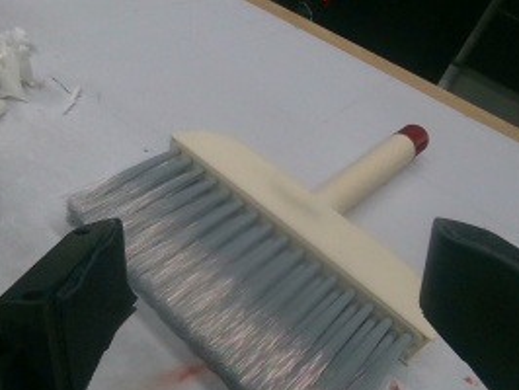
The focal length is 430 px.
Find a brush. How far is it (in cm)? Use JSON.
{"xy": [279, 291], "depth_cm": 18.3}
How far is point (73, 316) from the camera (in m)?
0.071
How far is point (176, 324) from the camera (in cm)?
16.7
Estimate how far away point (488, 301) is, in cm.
7.9
